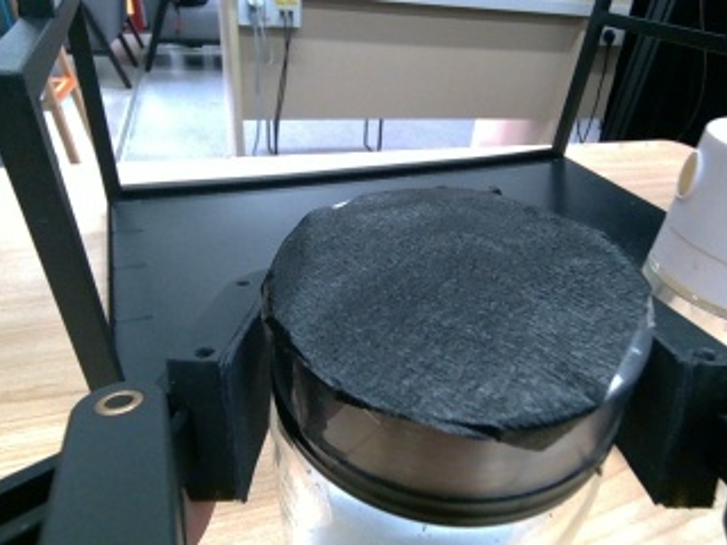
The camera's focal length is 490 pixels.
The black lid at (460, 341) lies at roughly 0.06 m from the camera.
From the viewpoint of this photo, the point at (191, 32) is 3.00 m away.
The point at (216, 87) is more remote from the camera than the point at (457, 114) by 1.22 m.
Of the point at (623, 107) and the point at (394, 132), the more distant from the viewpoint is the point at (394, 132).
